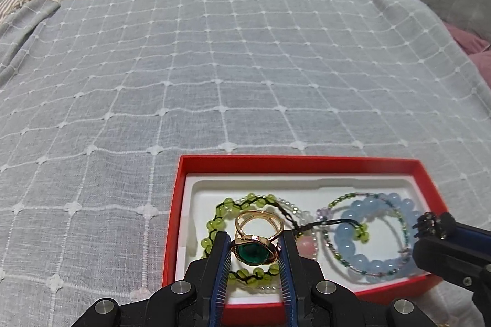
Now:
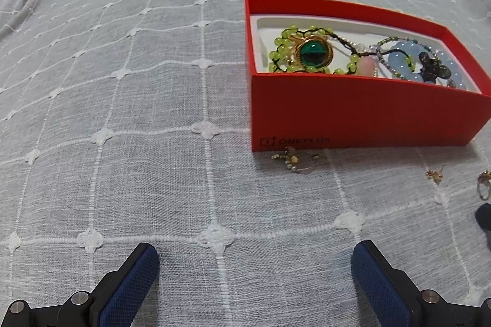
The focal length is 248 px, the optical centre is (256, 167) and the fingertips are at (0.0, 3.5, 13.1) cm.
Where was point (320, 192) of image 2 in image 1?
out of view
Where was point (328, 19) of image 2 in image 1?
[275, 177]
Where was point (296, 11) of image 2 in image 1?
[238, 170]
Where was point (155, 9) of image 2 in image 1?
[117, 116]
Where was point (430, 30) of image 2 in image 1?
[398, 167]
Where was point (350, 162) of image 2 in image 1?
out of view
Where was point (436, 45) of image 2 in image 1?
[403, 187]
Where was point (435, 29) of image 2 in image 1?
[405, 164]
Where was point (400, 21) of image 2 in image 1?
[362, 166]
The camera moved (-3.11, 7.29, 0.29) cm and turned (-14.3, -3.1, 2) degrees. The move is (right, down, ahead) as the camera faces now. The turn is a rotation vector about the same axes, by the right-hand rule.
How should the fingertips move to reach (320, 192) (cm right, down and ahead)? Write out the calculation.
Match in image 1: out of view, so can't triangulate
Depth: about 12.9 cm
Right of the camera = (x - centre x) * depth / focal length = (320 - 256) * 12.9 / 248 = 3.3 cm
Down from the camera = (y - centre y) * depth / focal length = (192 - 167) * 12.9 / 248 = 1.3 cm
From the fingertips = (right, down, depth) - fingertips = (3.3, 1.3, 12.9) - (0.0, 3.5, 13.1) = (3.3, -2.2, -0.2) cm
Between the fingers? no
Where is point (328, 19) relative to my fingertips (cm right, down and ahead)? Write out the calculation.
Match in image 1: (275, 177)
Lens distortion: too large to triangulate
Depth: about 14.6 cm
Right of the camera: about 5.1 cm
Down from the camera: about -10.5 cm
From the fingertips = (right, down, depth) - fingertips = (5.1, -10.5, 14.6) - (0.0, 3.5, 13.1) = (5.1, -14.0, 1.5) cm
Between the fingers? no
